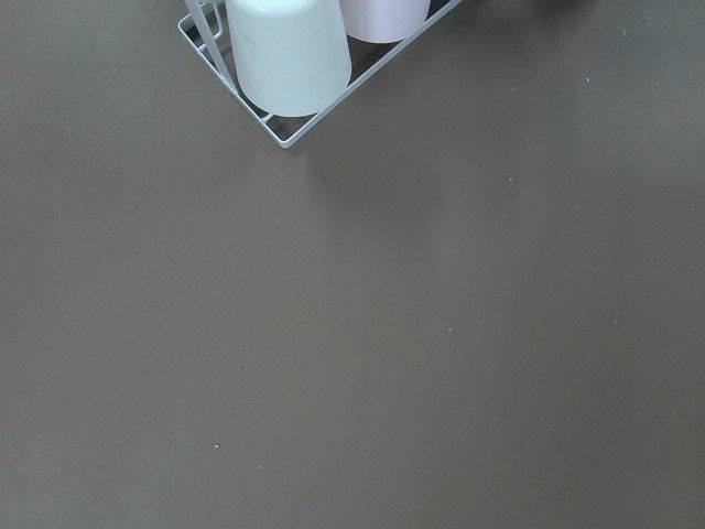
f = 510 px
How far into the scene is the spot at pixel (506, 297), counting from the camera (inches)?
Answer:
16.5 inches.
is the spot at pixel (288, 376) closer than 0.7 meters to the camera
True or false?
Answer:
True.
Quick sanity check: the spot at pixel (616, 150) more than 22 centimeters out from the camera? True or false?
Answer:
True.
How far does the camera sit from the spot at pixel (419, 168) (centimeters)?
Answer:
42.7 centimeters.
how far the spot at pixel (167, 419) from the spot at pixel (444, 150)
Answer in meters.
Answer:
0.312 meters.
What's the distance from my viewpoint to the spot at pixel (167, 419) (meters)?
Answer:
0.404 meters.
